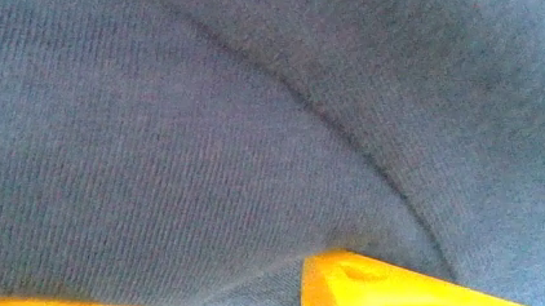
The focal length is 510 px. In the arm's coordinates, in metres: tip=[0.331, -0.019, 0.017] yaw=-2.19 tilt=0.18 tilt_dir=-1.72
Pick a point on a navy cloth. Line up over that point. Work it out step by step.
Navy cloth: pixel (165, 35)
Spot straight below the gripper: (219, 273)
Error right in the image ≈ -0.007 m
Error up in the image ≈ 0.043 m
Image right, in the arm's axes = (cos(yaw), sin(yaw)) = (cos(-2.19), sin(-2.19)) = (-0.580, -0.814)
Image up, in the arm's axes = (-sin(yaw), cos(yaw)) = (0.814, -0.580)
Move = error right · image right + error up · image up = -0.007 · (-0.580, -0.814) + 0.043 · (0.814, -0.580) = (0.039, -0.019) m
Goal = tip + move = (0.331, -0.019) + (0.039, -0.019) = (0.370, -0.038) m
Length of the move = √(0.039² + (-0.019)²) = 0.043 m
Lined up before the move (within 0.02 m)? 0.043 ≥ 0.02, so no
